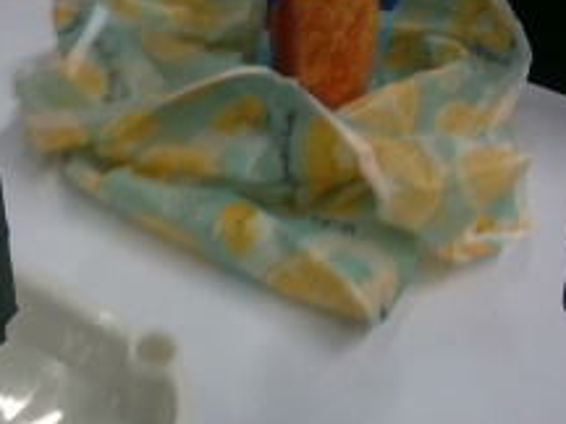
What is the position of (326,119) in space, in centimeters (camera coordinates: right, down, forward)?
(1.7, -3.8, 23.3)

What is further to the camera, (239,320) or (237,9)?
(237,9)

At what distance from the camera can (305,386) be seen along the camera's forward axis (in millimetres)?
227

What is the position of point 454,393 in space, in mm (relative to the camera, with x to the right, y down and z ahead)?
(69, 73, 240)

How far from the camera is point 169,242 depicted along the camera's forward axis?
265mm

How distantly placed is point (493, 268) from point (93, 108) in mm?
214

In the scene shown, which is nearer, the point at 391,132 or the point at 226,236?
the point at 226,236

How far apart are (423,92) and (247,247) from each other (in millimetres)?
129

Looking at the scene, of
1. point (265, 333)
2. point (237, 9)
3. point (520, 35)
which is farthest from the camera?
point (237, 9)

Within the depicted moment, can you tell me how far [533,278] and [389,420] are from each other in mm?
125

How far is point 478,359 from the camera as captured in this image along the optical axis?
256mm

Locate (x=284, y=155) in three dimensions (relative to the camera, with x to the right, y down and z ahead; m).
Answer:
(0.000, -0.026, 0.256)

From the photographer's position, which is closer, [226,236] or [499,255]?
[226,236]

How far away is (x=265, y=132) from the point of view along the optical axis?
0.255 meters

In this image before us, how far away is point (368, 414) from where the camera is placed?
8.81 inches

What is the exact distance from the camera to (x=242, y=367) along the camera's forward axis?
0.226 m

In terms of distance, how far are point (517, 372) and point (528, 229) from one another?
0.325 ft

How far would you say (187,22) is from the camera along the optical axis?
0.372m

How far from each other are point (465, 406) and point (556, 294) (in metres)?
0.096

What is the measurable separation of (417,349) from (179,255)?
0.112m

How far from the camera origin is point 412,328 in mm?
260

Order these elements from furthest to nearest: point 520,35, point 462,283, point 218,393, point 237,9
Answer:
point 237,9 → point 520,35 → point 462,283 → point 218,393

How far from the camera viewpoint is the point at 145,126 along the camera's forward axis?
258mm
